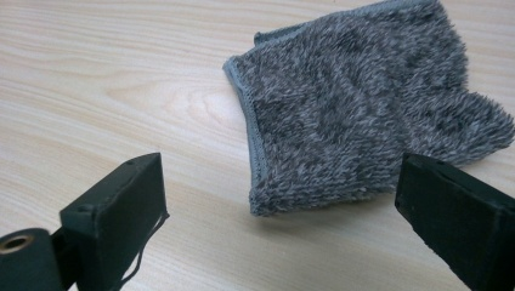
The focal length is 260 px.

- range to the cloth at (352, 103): 14.9 cm
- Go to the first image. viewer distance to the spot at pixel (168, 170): 18.4 cm
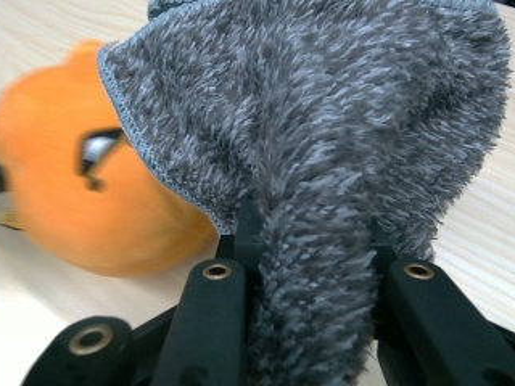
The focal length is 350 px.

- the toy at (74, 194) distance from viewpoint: 16.6 cm
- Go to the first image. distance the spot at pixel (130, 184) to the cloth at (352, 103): 12.3 cm
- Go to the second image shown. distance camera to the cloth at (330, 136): 7.3 cm
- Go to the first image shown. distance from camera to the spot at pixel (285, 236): 15.5 cm
